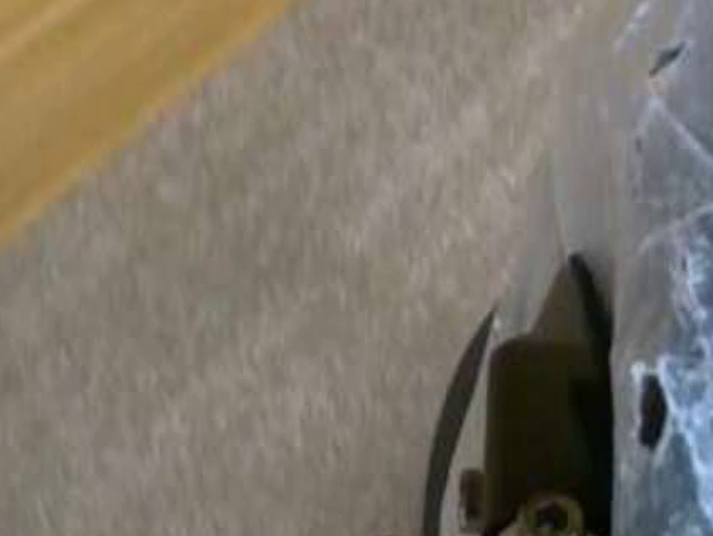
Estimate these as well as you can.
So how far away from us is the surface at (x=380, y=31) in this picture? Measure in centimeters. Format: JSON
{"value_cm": 50.8}
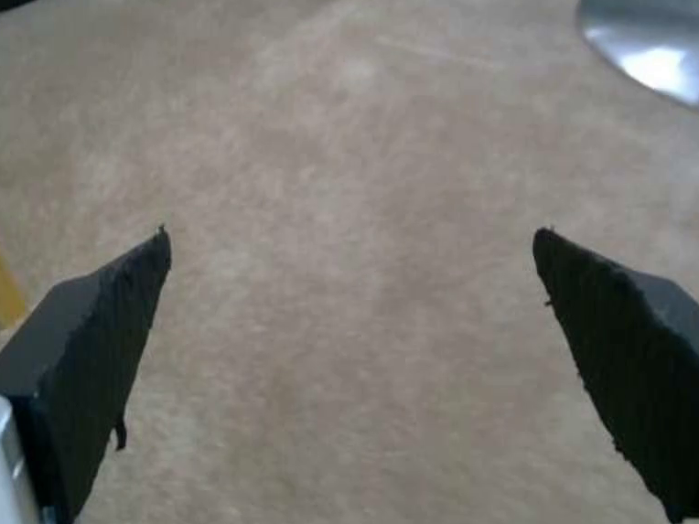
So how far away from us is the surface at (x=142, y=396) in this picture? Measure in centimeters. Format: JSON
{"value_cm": 36.4}
